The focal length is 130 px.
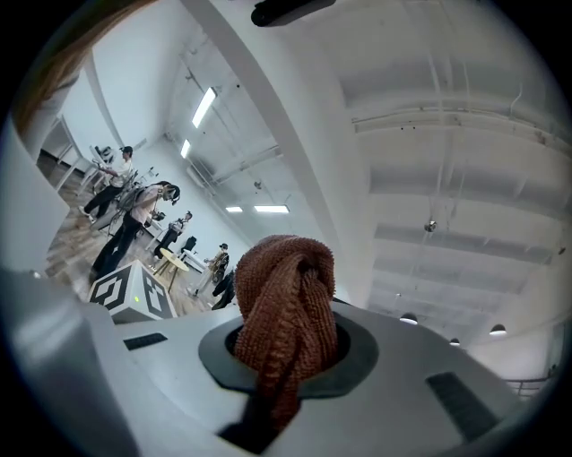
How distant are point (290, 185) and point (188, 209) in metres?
5.074

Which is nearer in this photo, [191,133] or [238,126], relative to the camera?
[238,126]

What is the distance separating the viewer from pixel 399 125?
1206 millimetres

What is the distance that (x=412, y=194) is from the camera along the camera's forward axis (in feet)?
6.090

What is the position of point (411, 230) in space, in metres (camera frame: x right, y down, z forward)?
(2.997, 0.044, 2.516)

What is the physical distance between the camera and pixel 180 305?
2.330m

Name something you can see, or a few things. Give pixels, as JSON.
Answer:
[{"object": "bunched brown cloth", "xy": [286, 309]}]

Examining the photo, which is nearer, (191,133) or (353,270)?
(353,270)

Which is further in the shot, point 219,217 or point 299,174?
point 219,217

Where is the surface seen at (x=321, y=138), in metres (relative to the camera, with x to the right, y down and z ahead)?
(0.327, -0.849, 1.116)

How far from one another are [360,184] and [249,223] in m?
6.325

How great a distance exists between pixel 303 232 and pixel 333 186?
4.097m

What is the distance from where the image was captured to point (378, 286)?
4709 millimetres

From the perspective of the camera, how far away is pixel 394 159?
1.763 metres

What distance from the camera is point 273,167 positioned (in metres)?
3.495

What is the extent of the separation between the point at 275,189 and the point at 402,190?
338.6 centimetres

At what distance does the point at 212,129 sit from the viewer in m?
3.224

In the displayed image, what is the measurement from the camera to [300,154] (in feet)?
3.363
